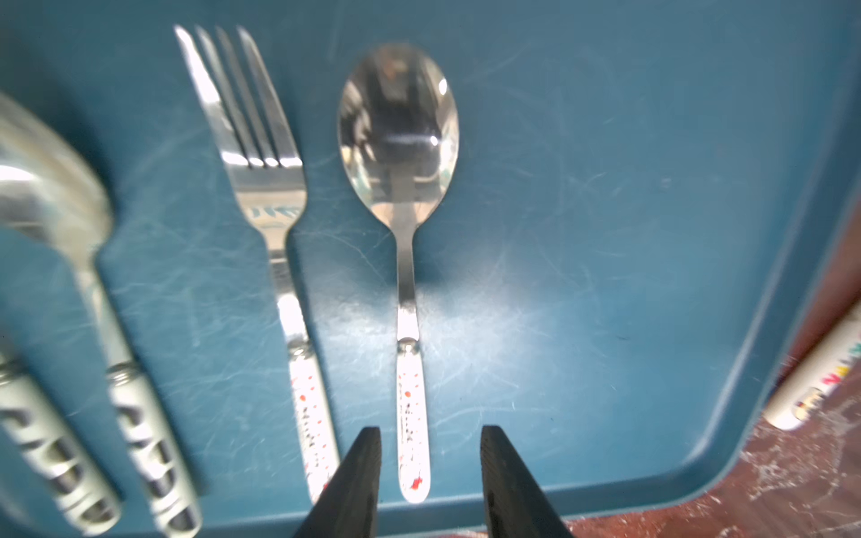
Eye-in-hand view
**Question:** pointing line of jaws within 0.05m of the blue tray @ (629, 261)
Answer yes or no.
**Answer:** No

**Question:** remaining fingertip advance to the blue tray @ (629, 261), in m?
**Answer:** 0.050m

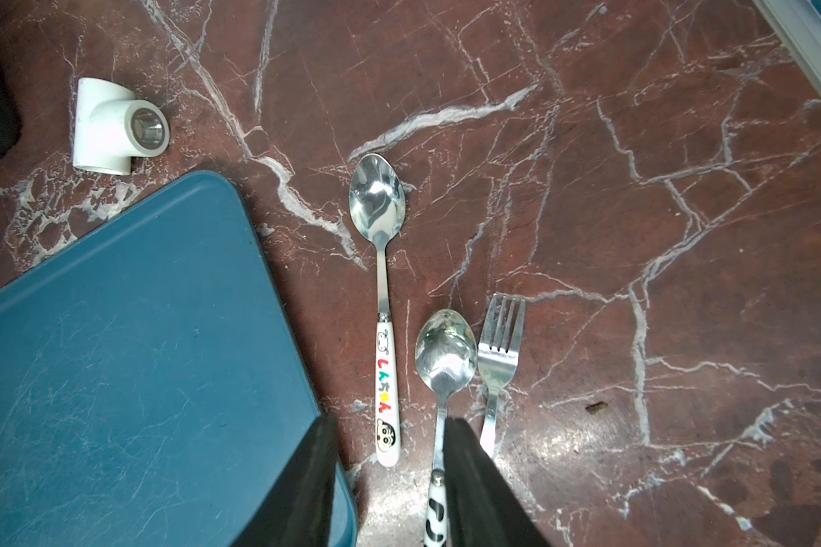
**Question:** pointing line of jaws within 0.02m of the cow-handled spoon @ (445, 358)
Answer yes or no.
**Answer:** No

**Question:** remaining fingertip advance to the cow-handled spoon @ (445, 358), in m?
**Answer:** 0.081m

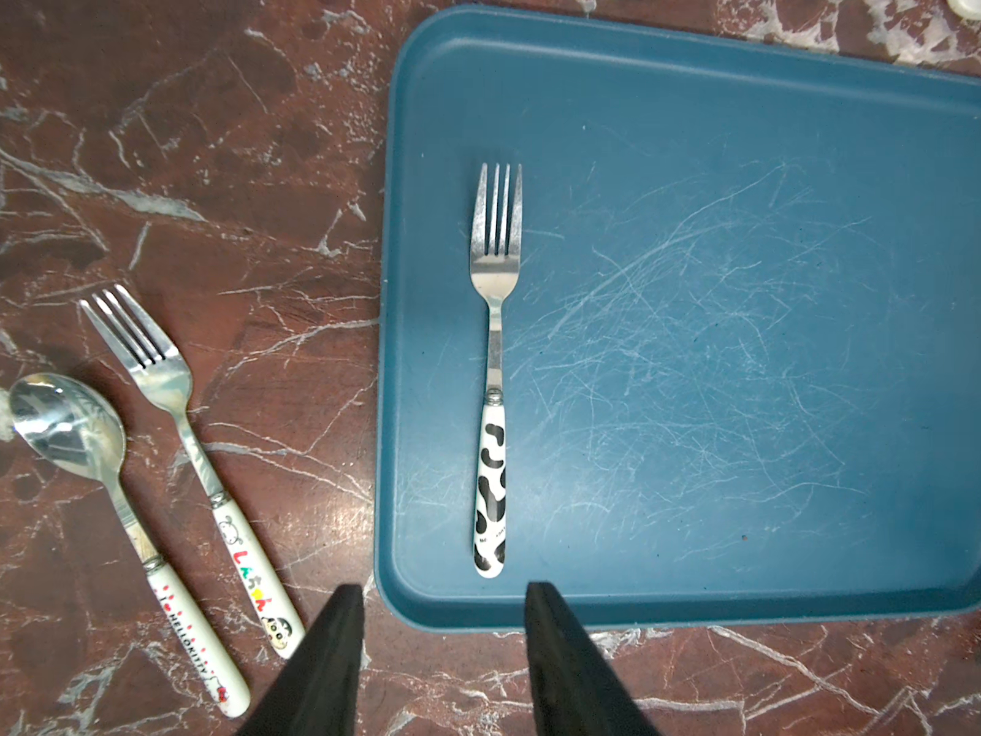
**Question:** remaining fingertip advance to the blue tray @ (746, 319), in m?
**Answer:** 0.136m

